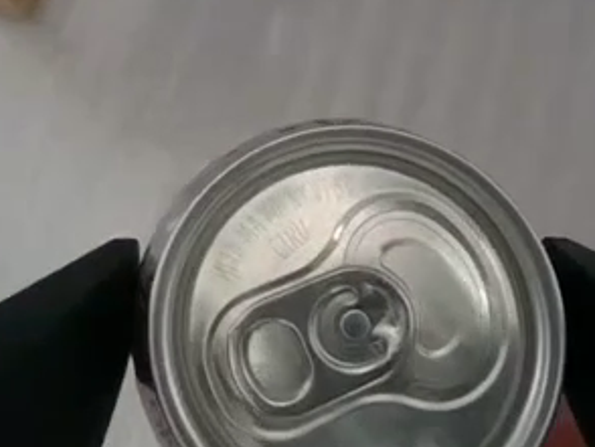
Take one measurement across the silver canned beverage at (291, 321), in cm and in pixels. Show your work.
Actual size ≈ 5.5 cm
Edge pixels: (144, 321), (561, 321)
Apparent size = 561 − 144 = 417 px
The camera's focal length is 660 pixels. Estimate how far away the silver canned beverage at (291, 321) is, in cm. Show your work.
Depth = focal length × actual size / apparent size = 660 × 5.5 / 417 = 8.7 cm
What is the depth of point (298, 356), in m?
0.086
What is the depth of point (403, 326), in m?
0.087
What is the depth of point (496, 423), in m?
0.083
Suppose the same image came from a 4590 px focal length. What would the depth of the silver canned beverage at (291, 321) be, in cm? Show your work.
Depth = focal length × actual size / apparent size = 4590 × 5.5 / 417 = 60.5 cm
